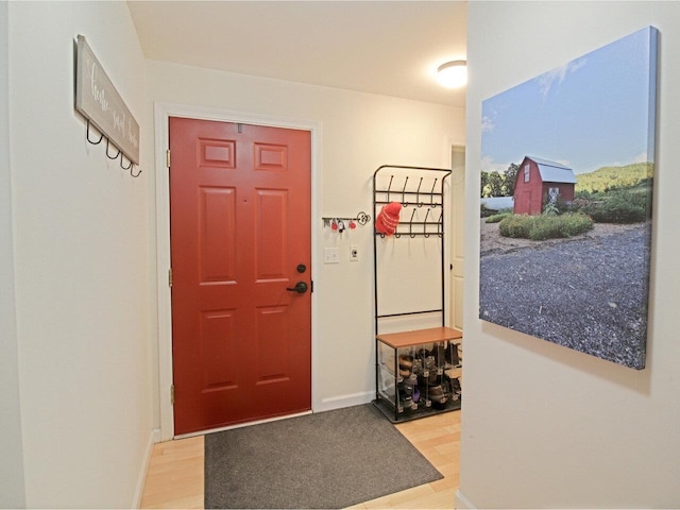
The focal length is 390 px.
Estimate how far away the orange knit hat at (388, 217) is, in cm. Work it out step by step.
Opposite edges: (393, 201), (382, 236)
Real size ≈ 26.6 cm
Apparent size = √((393 − 382)² + (236 − 201)²) = 37 px
Depth = focal length × real size / apparent size = 390 × 26.6 / 37 = 280.4 cm
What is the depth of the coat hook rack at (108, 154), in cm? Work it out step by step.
Opposite edges: (85, 129), (139, 176)
Real size ≈ 27.3 cm
Apparent size = √((139 − 85)² + (176 − 129)²) = 72 px
Depth = focal length × real size / apparent size = 390 × 27.3 / 72 = 147.9 cm
